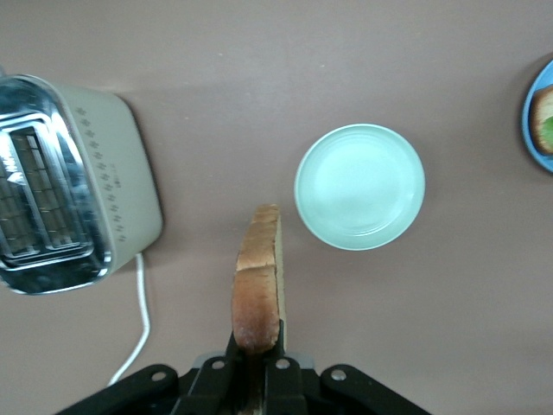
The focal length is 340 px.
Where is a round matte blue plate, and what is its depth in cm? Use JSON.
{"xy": [359, 177], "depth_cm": 53.6}
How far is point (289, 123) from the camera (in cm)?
52.5
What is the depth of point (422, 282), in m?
0.576
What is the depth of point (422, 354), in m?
0.609
